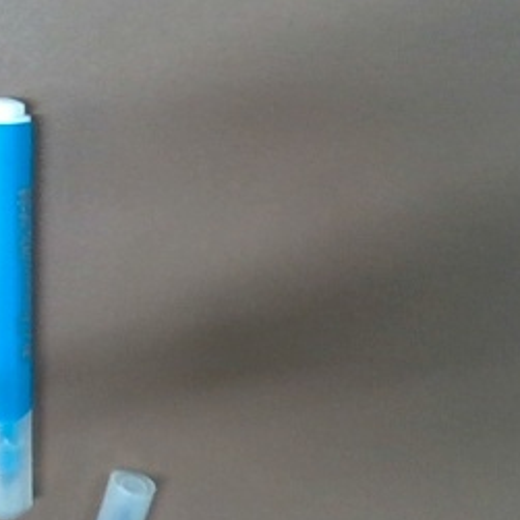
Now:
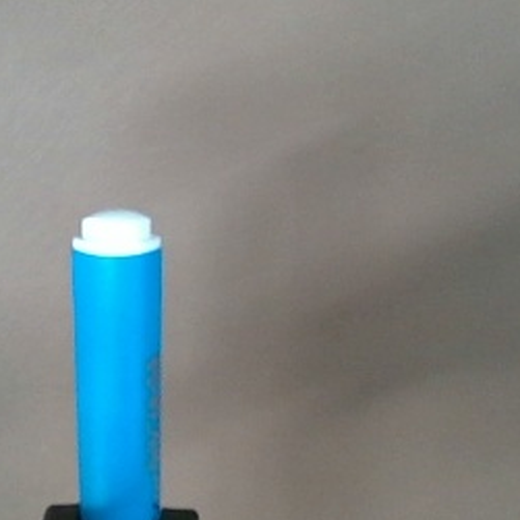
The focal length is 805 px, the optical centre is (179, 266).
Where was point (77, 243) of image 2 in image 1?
moved
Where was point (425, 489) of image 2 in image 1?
[472, 248]
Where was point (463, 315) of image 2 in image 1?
out of view
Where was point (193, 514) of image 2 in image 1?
on the gripper
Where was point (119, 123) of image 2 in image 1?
out of view
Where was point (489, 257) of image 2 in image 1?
out of view
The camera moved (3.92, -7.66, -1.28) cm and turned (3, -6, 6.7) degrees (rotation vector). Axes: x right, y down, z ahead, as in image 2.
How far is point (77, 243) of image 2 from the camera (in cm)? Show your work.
In image 1: it moved, so can't triangulate
Depth: about 13.1 cm
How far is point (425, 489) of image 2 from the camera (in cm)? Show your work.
In image 1: (472, 248)
Lens distortion: small
Without the rotation = (472, 248) rotated by (-3, 6, -6.7) degrees = (569, 250)
Parallax in y = 250 - 489 = -239 px
Pixels from centre = 250 - 266 = -16 px
Depth = (focal length * move down - pixels from centre * move ahead) / parallax = (805 * (-7.66) - (-16) * (-1.28)) / (-239) = (-6166.3 - 20.48) / (-239) = -6186.78 / (-239) = 25.9 cm
